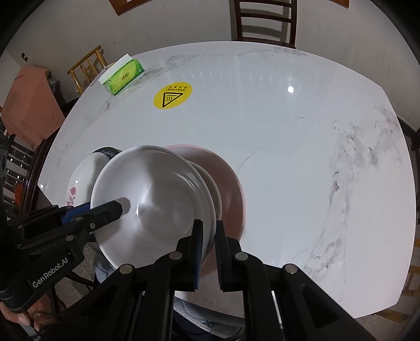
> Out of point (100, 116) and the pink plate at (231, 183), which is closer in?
The pink plate at (231, 183).
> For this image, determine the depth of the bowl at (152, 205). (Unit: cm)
16.3 centimetres.
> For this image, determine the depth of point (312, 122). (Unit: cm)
24.6 centimetres.
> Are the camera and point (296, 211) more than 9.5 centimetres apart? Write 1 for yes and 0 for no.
1
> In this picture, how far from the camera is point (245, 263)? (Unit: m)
0.071 metres.
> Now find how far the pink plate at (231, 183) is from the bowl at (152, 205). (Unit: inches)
3.4 inches.
